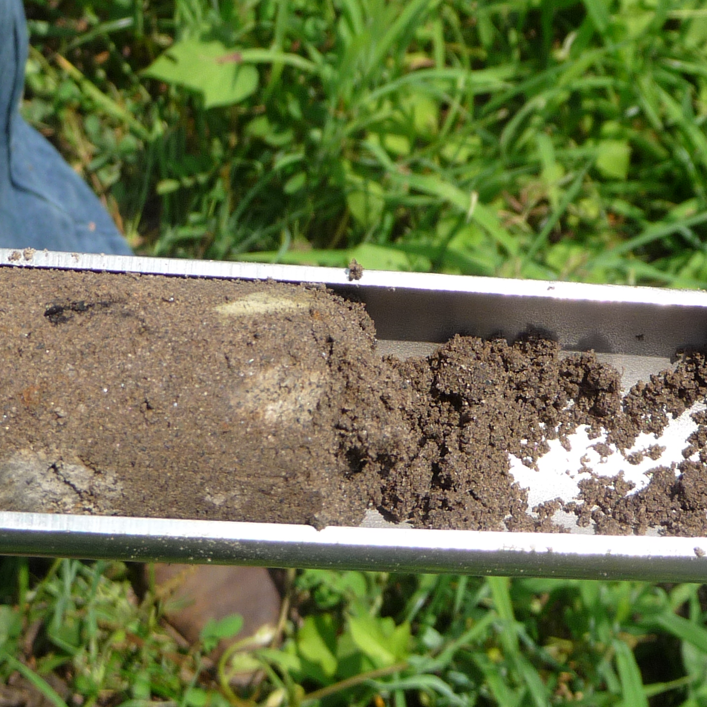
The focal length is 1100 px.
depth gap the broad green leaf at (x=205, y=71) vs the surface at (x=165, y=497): 21.3 centimeters
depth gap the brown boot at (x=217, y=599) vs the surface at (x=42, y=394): 20.8 centimeters
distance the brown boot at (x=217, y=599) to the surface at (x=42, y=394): 23.0 centimeters
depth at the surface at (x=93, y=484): 27.1 centimeters
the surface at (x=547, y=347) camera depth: 30.9 centimeters
